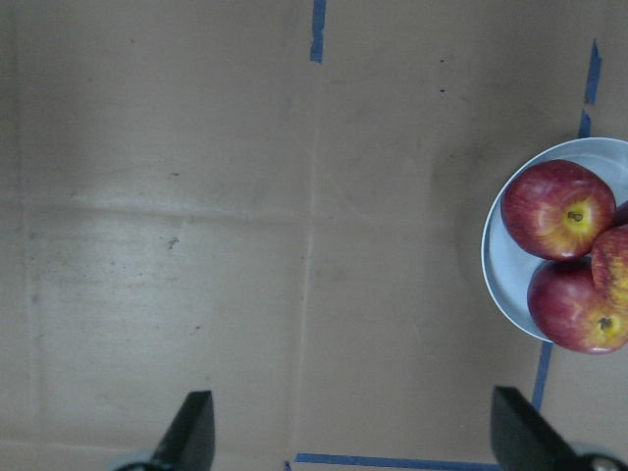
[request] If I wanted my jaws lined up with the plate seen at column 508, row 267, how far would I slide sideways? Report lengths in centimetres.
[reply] right by 15.8
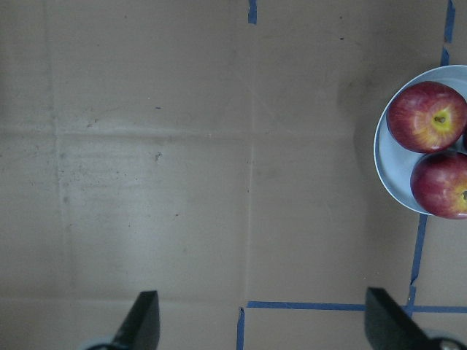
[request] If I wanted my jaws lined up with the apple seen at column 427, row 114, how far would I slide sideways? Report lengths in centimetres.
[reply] right by 18.8
